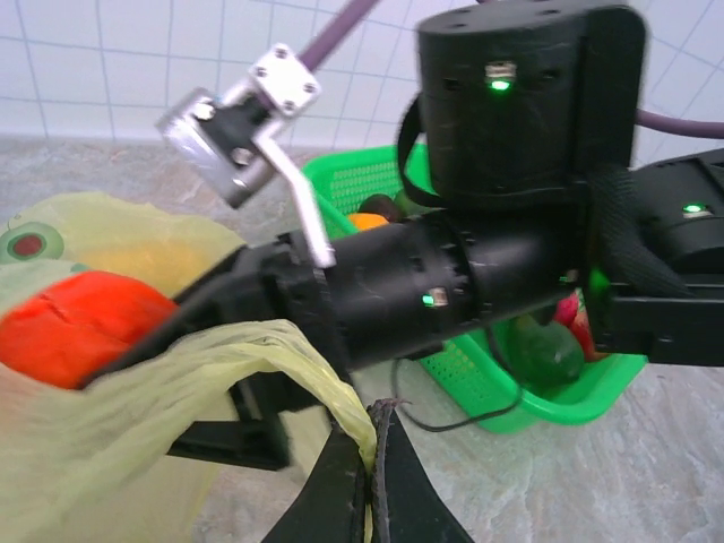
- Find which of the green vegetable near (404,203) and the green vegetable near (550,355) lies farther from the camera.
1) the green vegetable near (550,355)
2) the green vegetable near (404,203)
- 2)
